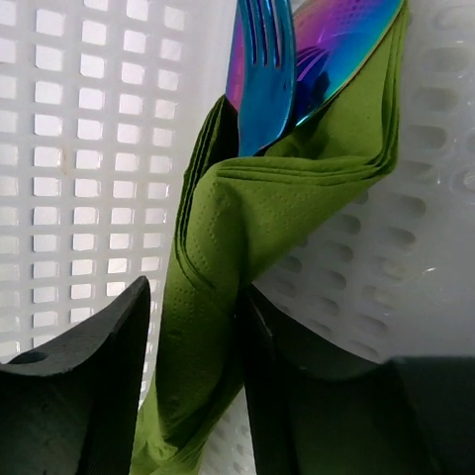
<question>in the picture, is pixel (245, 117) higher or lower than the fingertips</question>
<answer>Higher.</answer>
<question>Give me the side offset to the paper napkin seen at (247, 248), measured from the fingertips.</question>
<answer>Right 17 mm.</answer>
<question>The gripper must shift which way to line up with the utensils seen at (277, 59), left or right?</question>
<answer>Right.</answer>
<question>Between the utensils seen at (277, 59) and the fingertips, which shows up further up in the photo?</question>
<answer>The utensils seen at (277, 59).</answer>
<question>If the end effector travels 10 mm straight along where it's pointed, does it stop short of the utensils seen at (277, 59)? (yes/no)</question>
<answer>Yes.</answer>
